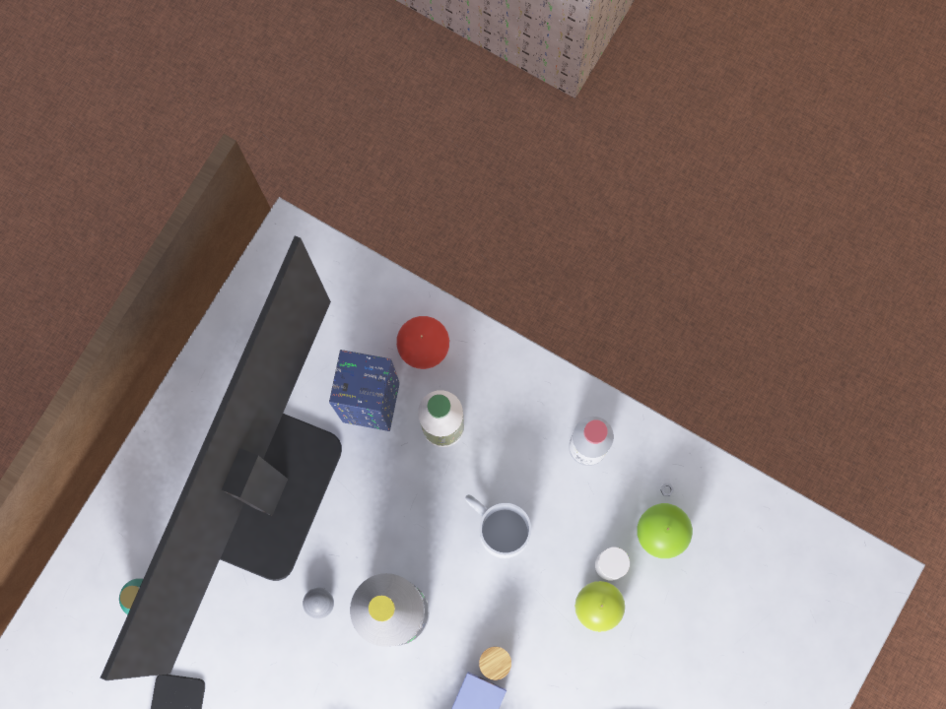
- Can you tell how far the ball at (318, 603) is from the camera?
- about 2.00 metres
- How far away does the monitor at (241, 477) sit from the point where this was shot?
- about 1.79 metres
- what depth is the cylinder at (495, 663) at
- about 1.96 metres
